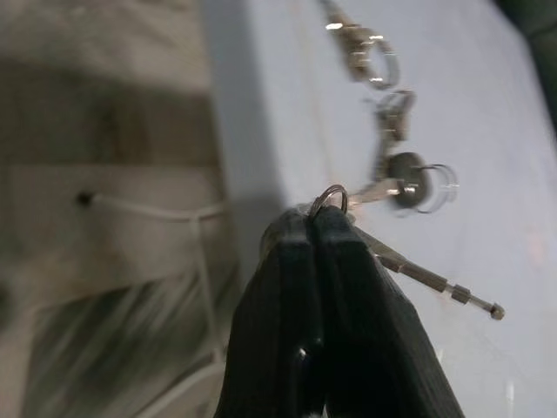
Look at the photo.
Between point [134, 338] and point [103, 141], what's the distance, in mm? 474mm
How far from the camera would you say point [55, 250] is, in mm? 772mm
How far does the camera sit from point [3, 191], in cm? 75.5cm
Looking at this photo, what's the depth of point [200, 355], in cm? 88.1cm
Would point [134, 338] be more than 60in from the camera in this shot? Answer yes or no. no
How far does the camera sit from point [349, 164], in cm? 17.7cm
